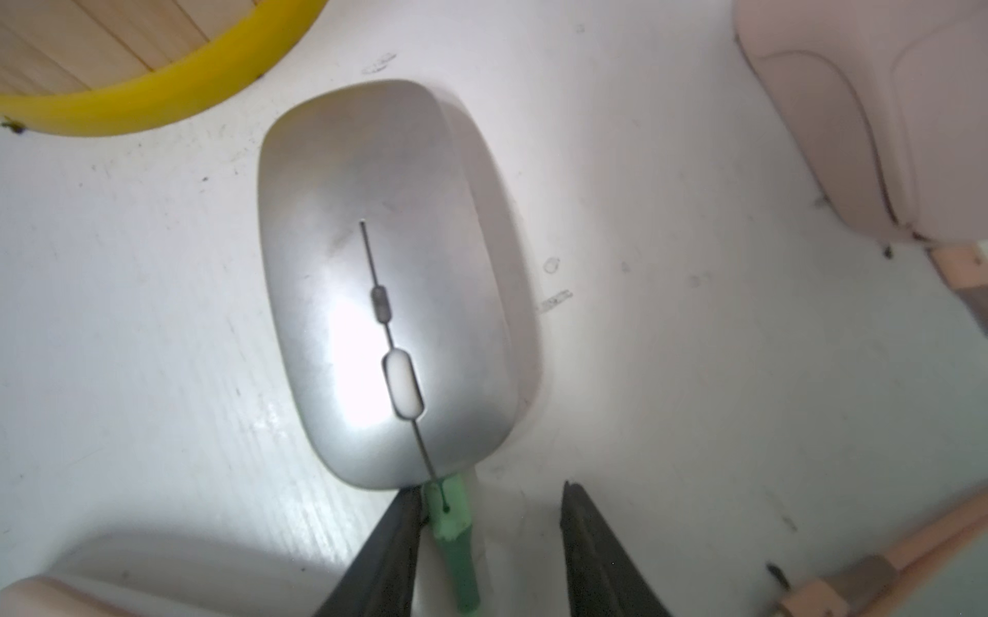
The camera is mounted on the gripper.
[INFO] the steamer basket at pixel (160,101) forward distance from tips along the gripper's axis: 5.8 cm
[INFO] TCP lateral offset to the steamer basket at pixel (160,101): 10.3 cm to the left
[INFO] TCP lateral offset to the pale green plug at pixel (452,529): 1.1 cm to the left
